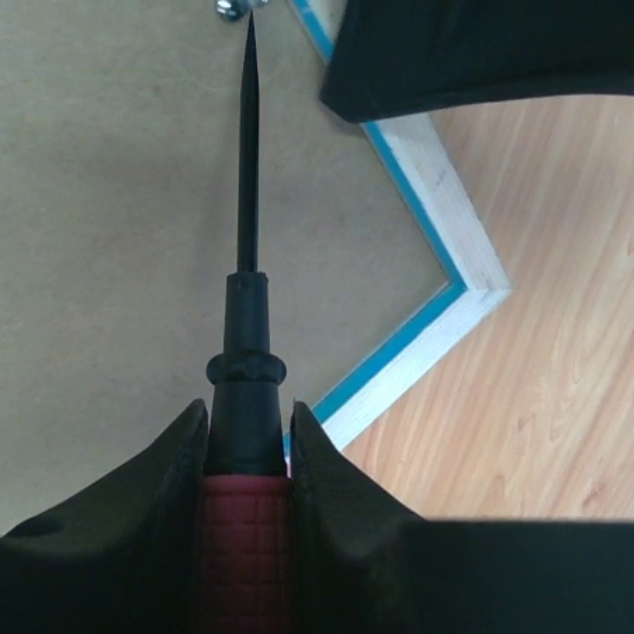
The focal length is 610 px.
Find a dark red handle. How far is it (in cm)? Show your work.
Position in the image: (243, 631)
Opposite edges: (198, 574), (293, 574)
Size in the image = 293 - 198 = 95 px
True size ≈ 1.6 cm
Distance = focal length * true size / size in the image = 610 * 1.6 / 95 = 10.3 cm
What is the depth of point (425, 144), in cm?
17.1
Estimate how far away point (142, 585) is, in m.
0.077
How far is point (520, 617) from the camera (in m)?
0.030
